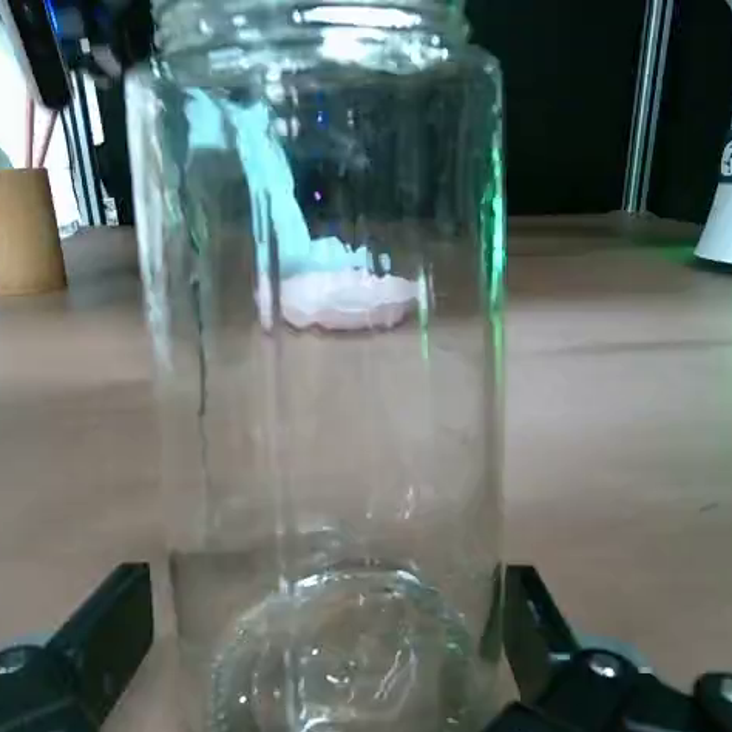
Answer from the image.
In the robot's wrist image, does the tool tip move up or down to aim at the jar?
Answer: up
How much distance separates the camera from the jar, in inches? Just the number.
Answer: 4.6
